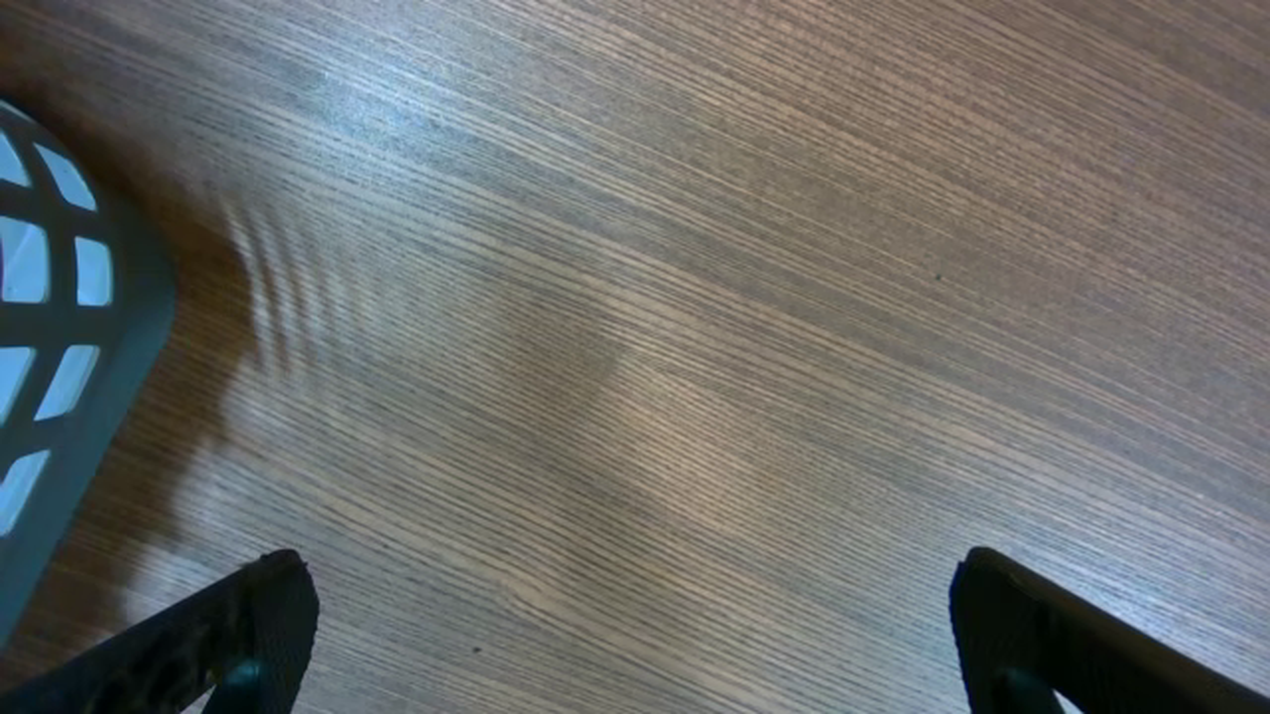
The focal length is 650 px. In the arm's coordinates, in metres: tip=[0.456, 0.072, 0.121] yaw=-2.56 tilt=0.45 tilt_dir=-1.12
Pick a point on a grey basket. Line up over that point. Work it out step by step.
Grey basket: at (86, 268)
Where the gripper would land: (609, 452)
Error right in the picture ≈ -0.136 m
Error up in the picture ≈ 0.055 m
Picture right, in the arm's axes = (cos(yaw), sin(yaw)) = (cos(-2.56), sin(-2.56)) = (-0.836, -0.549)
Picture up, in the arm's axes = (-sin(yaw), cos(yaw)) = (0.549, -0.836)
Move = error right × picture right + error up × picture up = -0.136 × (-0.836, -0.549) + 0.055 × (0.549, -0.836) = (0.144, 0.029) m
Target = tip + move = (0.456, 0.072) + (0.144, 0.029) = (0.600, 0.101) m
Distance to move = √(0.144² + 0.029²) = 0.147 m
Lined up before the move (within 0.02 m)? 0.147 ≥ 0.02, so no
